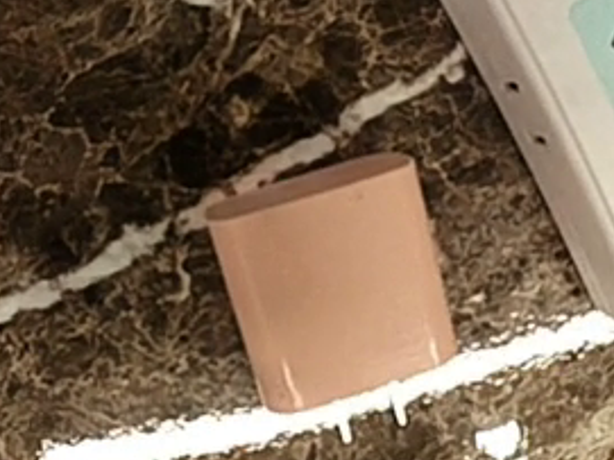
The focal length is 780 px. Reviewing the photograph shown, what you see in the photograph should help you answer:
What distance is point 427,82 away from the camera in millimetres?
170

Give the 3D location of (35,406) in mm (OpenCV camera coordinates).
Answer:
(-62, 42, 170)

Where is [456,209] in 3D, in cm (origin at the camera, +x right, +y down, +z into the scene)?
(3.4, -0.4, 17.7)

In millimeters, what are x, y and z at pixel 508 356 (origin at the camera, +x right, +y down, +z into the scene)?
(49, 32, 186)

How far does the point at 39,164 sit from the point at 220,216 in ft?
0.147

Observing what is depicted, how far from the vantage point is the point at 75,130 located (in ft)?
0.527

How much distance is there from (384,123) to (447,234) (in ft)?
0.098

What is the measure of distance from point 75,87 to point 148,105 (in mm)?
16

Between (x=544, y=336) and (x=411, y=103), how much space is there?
0.067 metres

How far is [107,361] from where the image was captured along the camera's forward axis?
0.561 ft

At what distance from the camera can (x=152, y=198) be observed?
6.53 inches

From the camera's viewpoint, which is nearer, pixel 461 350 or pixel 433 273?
pixel 433 273

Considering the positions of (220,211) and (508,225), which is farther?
(508,225)

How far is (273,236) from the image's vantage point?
0.145m

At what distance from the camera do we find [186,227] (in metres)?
0.168

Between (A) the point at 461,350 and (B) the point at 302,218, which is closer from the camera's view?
(B) the point at 302,218

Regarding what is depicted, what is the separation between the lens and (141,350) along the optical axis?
6.76 inches

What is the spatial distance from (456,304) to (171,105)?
0.263ft

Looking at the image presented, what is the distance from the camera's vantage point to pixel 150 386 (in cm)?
17.4

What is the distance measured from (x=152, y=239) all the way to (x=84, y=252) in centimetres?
1.5

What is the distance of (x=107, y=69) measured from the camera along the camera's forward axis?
0.159 metres
